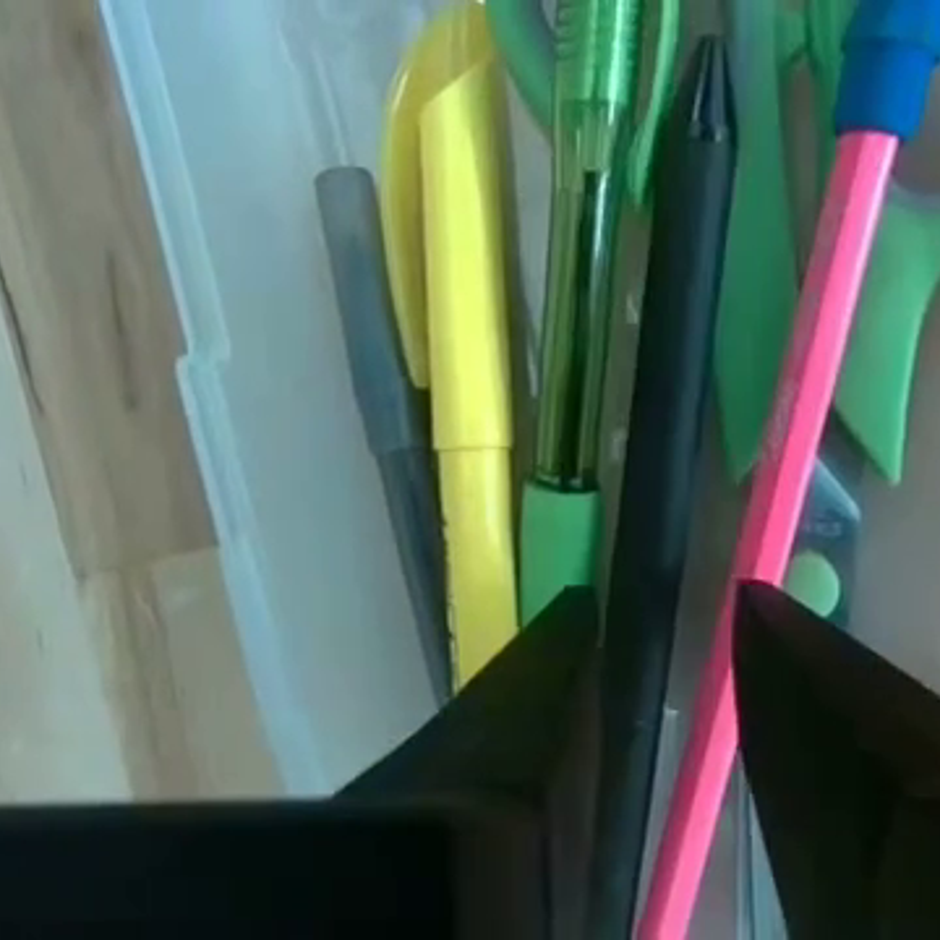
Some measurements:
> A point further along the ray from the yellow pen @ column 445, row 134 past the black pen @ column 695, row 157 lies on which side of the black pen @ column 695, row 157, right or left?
Right.
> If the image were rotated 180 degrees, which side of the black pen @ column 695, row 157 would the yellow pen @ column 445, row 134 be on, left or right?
Right.
